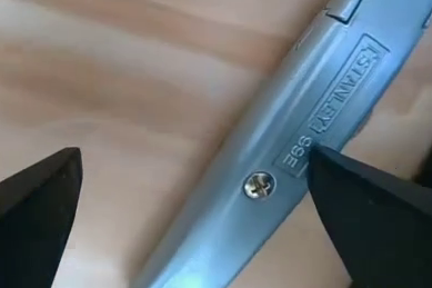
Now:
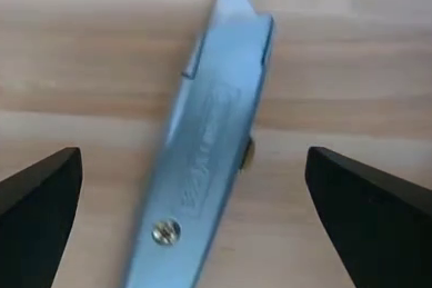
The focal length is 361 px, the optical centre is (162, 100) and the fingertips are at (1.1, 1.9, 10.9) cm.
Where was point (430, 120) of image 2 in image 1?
[408, 94]
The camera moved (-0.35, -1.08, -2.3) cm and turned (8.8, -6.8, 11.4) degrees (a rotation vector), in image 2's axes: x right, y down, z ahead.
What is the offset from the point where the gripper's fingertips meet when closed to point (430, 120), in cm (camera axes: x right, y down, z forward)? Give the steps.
Same point in image 1: (408, 94)
Lens distortion: small
Corrected for the turn = (408, 94) rotated by (-8.8, 6.8, -11.4) degrees = (475, 94)
Parallax in x = 475 - 430 = 45 px
Pixels from centre = 475 - 162 = 313 px
Depth = (focal length * move right - pixels from centre * move ahead) / parallax = (361 * (-0.35) - 313 * (-2.3)) / 45 = (-126.35 - (-719.9)) / 45 = 593.55 / 45 = 13.2 cm
Right of the camera = (x - centre x) * depth / focal length = (430 - 162) * 13.2 / 361 = 9.8 cm
Down from the camera = (y - centre y) * depth / focal length = (120 - 100) * 13.2 / 361 = 0.7 cm
Offset = (right, down, depth) - fingertips = (9.8, 0.7, 13.2) - (1.1, 1.9, 10.9) = (8.7, -1.2, 2.3) cm
Between the fingers? no
